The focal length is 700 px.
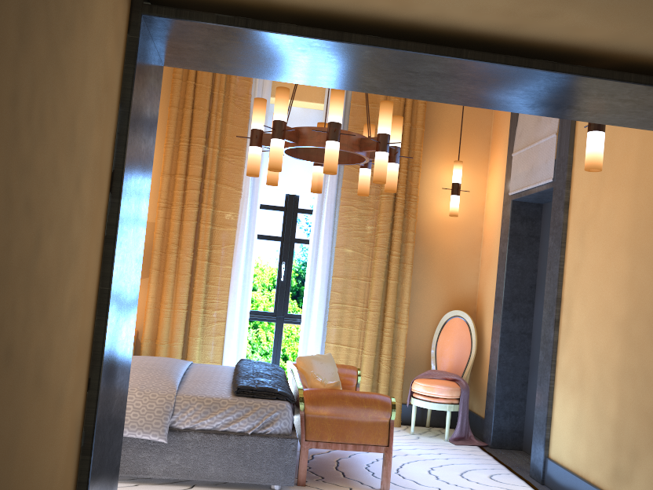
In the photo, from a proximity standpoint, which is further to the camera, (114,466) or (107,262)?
(114,466)

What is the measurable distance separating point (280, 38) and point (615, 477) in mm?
3168

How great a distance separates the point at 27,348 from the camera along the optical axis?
5.36 ft

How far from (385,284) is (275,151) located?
8.38ft

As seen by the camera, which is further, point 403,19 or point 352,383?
point 352,383

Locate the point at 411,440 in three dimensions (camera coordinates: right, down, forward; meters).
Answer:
(0.73, 1.67, 5.90)

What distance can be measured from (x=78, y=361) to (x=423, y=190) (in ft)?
16.6

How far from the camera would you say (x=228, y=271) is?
21.1 ft

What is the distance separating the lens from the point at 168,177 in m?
6.38

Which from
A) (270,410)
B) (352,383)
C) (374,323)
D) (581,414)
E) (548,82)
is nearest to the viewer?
(548,82)

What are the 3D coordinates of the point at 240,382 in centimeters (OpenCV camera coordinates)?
(-54, 87, 441)

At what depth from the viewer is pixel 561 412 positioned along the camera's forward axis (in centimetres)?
476

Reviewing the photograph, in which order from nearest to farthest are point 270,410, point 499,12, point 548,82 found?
point 499,12
point 548,82
point 270,410

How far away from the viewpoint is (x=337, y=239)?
656 cm

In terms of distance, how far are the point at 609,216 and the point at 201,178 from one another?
359 centimetres

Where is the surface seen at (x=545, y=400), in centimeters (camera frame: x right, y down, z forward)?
(157, 112, 496)

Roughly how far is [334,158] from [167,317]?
2.75m

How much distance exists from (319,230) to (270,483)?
2958mm

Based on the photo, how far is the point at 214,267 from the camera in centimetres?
642

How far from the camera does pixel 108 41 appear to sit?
2129mm

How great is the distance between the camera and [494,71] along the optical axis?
2584 millimetres

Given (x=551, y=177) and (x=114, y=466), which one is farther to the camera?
(x=551, y=177)

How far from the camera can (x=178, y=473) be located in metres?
4.05
